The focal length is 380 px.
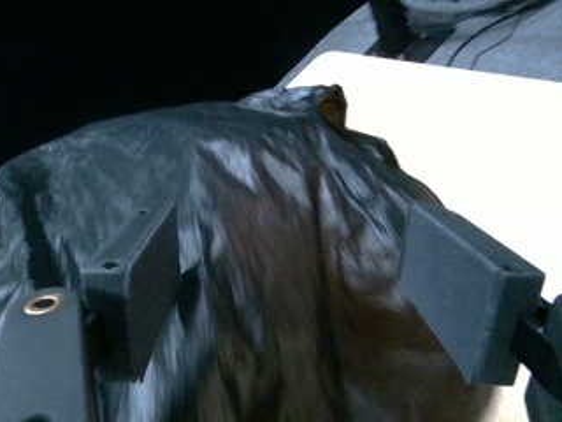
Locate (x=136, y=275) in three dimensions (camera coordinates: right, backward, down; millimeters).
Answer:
(-28, -72, 13)

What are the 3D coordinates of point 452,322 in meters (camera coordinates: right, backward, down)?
(0.037, -0.085, 0.024)

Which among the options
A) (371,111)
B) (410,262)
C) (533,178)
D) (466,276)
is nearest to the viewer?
(466,276)

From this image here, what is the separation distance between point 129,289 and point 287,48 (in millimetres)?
1565

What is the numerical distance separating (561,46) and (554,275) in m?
1.21

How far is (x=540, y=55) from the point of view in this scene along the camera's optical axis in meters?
1.21

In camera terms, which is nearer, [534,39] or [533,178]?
[533,178]

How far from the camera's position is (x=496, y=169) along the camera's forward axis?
37.7 centimetres

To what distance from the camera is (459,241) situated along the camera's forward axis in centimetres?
8.4

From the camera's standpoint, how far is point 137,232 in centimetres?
8.4

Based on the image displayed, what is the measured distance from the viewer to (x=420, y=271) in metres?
0.10

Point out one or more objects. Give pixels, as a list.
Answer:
- bag (259, 231)

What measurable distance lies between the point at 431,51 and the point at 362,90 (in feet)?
3.57

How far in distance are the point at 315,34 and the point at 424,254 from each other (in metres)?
1.64

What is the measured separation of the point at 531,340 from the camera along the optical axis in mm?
71

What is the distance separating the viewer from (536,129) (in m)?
0.38

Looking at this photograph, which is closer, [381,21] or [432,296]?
[432,296]

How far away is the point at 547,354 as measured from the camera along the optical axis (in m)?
0.07
